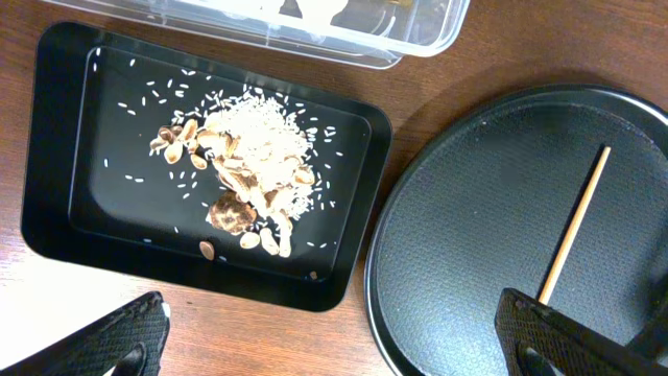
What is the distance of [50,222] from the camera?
0.294 m

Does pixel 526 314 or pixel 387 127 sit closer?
pixel 526 314

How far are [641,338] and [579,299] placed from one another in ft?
0.318

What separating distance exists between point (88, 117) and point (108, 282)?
0.157 m

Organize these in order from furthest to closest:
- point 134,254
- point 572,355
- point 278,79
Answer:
1. point 134,254
2. point 278,79
3. point 572,355

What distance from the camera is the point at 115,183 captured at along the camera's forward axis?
0.305 meters

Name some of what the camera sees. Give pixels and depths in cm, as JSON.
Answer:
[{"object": "shallow black tray", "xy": [63, 125], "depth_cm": 28.1}]

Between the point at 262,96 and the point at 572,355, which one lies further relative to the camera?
the point at 262,96

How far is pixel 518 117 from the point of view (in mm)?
318

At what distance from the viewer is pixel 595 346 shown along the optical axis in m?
0.063

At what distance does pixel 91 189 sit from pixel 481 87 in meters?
0.371

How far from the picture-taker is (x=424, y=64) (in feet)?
1.005

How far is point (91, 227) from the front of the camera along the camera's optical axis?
313mm

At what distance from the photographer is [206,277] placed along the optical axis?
305 mm

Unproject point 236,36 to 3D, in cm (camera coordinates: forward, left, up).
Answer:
(28.5, 8.3, 12.9)

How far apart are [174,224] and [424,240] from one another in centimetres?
24.1

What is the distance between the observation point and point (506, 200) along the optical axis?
1.104 ft

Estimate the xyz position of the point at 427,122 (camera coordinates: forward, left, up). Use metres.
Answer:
(0.317, -0.087, 0.062)
